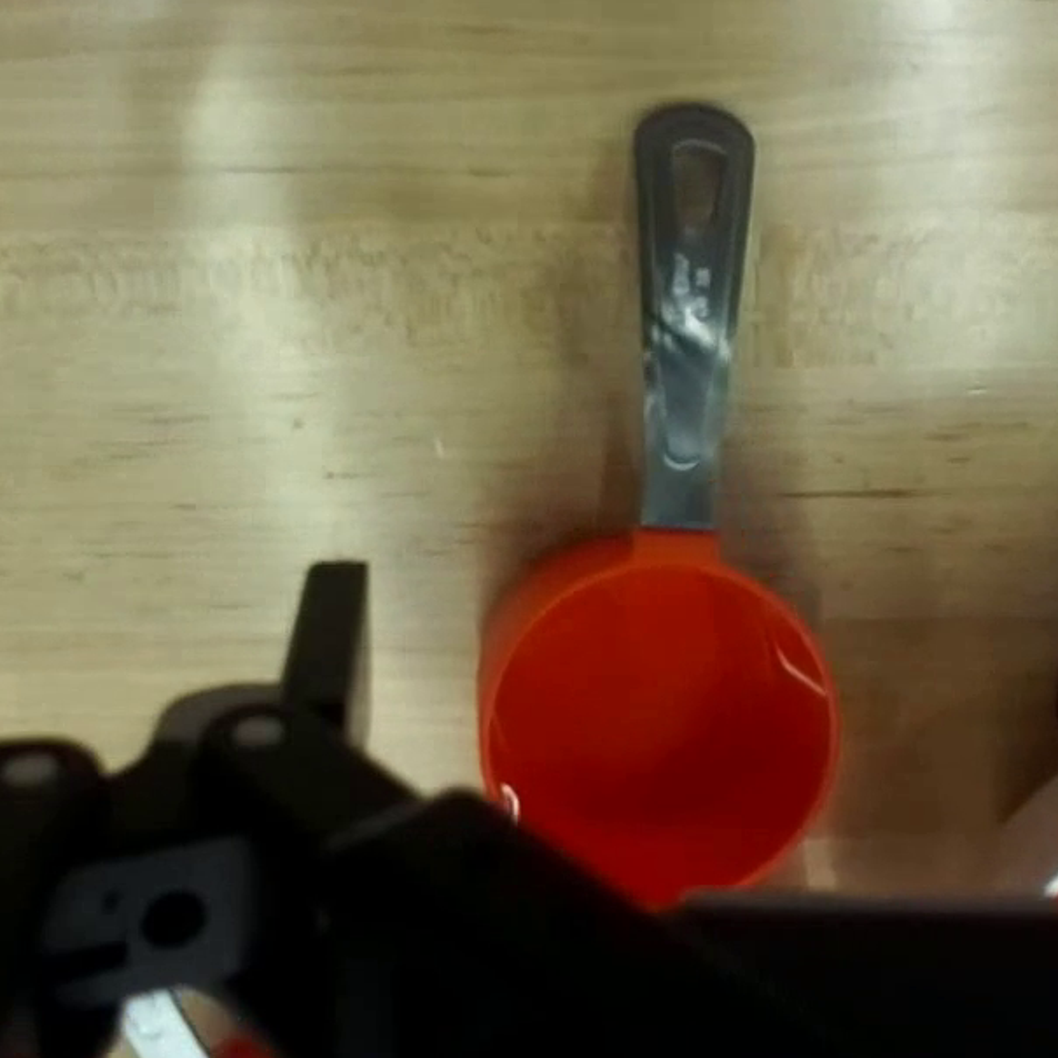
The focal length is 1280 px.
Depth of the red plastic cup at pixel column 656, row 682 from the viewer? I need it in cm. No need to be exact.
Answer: 23 cm
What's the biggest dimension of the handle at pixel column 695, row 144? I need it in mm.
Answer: 71 mm
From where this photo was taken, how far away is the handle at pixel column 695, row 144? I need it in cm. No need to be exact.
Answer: 22 cm
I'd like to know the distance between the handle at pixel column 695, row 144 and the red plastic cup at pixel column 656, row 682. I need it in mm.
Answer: 94 mm
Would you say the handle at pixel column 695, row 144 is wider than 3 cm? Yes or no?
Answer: no
